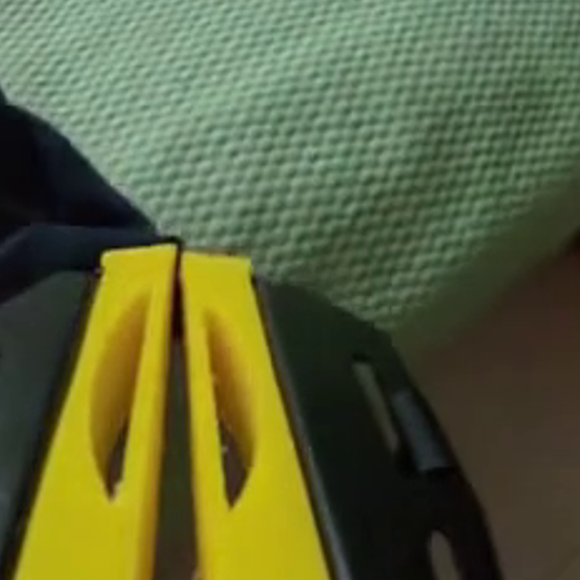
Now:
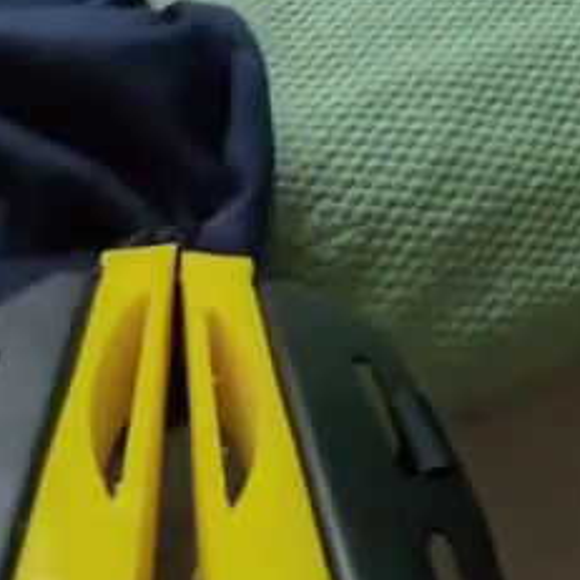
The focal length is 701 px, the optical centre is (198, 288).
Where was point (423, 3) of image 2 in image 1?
[202, 37]
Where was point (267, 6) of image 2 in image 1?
[37, 69]
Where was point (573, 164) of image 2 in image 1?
[386, 180]
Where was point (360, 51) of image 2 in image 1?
[143, 104]
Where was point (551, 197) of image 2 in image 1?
[369, 220]
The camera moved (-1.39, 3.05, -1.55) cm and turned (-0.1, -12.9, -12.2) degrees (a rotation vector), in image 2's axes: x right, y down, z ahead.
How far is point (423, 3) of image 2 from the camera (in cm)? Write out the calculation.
In image 1: (202, 37)
Lens distortion: too large to triangulate
Depth by eye ≈ 29.6 cm
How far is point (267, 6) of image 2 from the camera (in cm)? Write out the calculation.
In image 1: (37, 69)
Lens distortion: too large to triangulate
Depth by eye ≈ 30.3 cm
